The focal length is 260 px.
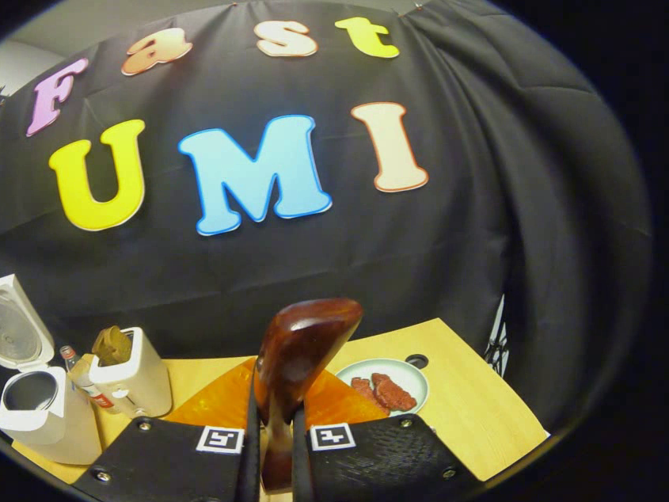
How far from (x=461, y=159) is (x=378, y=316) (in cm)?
62.2

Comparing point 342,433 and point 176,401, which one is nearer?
point 342,433

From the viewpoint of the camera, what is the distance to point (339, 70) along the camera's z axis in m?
0.590

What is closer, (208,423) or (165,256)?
(208,423)

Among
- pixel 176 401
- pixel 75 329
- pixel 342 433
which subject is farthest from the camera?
pixel 75 329

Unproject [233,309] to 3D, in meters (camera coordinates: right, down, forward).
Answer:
(-0.262, 0.181, 0.625)

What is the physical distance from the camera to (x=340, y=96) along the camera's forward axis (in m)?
0.603

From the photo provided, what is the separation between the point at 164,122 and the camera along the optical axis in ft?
1.533

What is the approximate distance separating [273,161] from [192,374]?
0.639m

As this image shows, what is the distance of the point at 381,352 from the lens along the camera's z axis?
1.866ft

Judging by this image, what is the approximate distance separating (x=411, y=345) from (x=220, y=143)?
737 millimetres

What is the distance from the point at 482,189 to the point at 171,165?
90.4cm

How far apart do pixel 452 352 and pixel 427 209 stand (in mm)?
449

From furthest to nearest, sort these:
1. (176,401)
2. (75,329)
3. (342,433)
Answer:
1. (75,329)
2. (176,401)
3. (342,433)

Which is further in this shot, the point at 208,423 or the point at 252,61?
the point at 252,61

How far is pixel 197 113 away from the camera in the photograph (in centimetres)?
49.4

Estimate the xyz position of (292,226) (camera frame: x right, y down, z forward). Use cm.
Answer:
(-10.4, -7.1, 62.9)

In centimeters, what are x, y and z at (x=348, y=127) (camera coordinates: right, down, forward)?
(5.7, -37.6, 62.4)

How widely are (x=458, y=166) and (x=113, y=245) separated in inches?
41.41

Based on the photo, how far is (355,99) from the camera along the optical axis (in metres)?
0.615

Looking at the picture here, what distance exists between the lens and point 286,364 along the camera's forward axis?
0.072m

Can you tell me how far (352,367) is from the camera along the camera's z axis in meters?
0.499

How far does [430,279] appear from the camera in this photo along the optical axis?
2.502 feet
